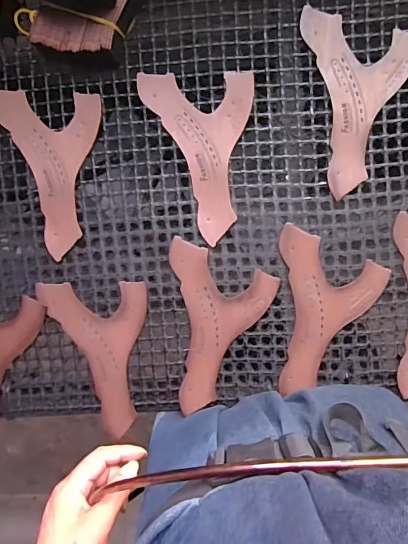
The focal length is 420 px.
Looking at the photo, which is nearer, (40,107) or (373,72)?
(373,72)

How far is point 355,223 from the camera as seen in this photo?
0.496 metres

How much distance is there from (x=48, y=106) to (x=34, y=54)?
66mm

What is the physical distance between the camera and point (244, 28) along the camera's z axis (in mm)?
473

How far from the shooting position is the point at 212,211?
51.9cm

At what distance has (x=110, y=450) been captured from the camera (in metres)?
0.464

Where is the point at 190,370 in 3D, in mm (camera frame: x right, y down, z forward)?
(-15, 125, 561)

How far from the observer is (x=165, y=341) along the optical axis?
1.837 feet

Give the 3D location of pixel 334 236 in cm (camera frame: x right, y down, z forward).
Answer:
(16.3, -4.4, 50.3)

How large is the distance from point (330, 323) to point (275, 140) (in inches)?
9.39

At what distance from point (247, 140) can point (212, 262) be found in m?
0.159

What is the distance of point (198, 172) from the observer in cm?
51.3

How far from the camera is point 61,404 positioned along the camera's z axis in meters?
0.604

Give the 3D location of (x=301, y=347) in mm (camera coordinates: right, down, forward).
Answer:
(126, 95, 534)

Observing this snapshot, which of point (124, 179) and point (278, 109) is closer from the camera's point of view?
point (278, 109)

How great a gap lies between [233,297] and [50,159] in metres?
0.289

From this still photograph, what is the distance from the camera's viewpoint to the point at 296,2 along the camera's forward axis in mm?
452

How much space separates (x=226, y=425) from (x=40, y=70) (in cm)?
47.3

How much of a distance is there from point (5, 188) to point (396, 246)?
500 millimetres

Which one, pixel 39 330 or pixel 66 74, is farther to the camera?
pixel 39 330

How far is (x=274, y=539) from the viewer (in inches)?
9.57
